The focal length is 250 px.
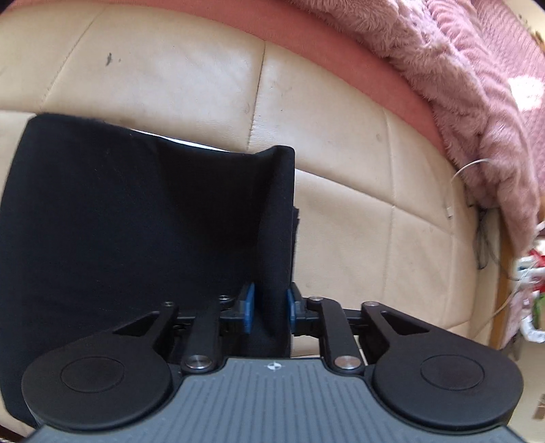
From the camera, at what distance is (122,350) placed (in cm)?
5.7

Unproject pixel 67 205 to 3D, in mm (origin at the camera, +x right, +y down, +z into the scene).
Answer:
(-131, -14, 121)

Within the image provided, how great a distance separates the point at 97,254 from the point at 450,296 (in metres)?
0.51

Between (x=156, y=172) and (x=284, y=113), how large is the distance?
13.4 cm

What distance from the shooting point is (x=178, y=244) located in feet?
0.53

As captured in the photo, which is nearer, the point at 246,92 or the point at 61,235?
the point at 61,235

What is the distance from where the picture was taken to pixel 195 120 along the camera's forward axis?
0.605 feet

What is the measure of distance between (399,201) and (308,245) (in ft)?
0.51

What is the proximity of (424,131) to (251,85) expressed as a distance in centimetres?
32.3

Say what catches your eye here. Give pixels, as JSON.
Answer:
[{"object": "blanket", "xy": [477, 85]}]

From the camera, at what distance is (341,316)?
3.56 inches

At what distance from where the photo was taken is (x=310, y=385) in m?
0.05

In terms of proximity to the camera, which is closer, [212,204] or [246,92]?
[212,204]

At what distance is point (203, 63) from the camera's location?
19.0 cm

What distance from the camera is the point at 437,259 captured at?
0.34 m

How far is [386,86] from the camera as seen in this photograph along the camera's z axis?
1.045 ft

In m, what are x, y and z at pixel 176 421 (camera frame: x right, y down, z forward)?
(-0.020, 0.039, 0.038)

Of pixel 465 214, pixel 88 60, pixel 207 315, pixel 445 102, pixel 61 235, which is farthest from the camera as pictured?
pixel 465 214
